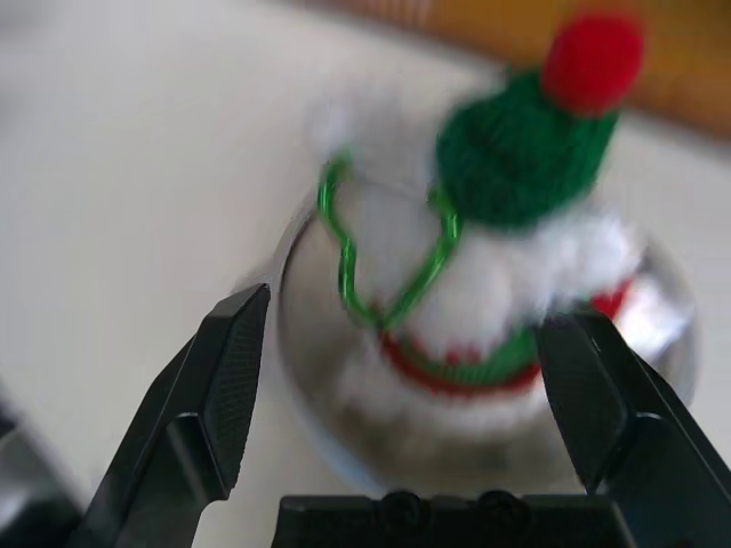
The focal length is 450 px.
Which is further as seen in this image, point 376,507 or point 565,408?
point 565,408

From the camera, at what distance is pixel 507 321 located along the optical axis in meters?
0.111

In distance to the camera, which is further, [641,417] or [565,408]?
[565,408]

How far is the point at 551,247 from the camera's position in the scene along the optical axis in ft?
0.345

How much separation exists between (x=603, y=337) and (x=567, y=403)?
0.053 ft

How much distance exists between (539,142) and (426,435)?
0.349 feet

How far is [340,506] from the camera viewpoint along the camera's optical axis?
63 millimetres

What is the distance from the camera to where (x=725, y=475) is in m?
0.062

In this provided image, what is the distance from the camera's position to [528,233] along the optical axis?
0.347 ft

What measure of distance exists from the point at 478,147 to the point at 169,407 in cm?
8.2

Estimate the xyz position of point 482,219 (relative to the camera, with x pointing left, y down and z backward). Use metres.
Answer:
(-0.029, -0.013, -0.106)

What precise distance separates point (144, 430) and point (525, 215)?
3.37 inches

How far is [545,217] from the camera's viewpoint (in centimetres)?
10.2

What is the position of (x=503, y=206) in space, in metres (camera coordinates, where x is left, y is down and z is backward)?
(-0.033, -0.015, -0.102)

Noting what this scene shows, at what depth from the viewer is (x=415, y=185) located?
0.119 meters

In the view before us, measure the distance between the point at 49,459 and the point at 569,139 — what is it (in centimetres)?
25.8

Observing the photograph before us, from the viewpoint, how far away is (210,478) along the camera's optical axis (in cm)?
7.5

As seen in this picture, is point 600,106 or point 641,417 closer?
point 641,417

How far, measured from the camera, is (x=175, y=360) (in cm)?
8.1

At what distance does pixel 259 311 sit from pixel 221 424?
0.106ft

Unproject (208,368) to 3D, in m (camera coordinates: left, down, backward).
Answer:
(0.025, 0.016, -0.076)
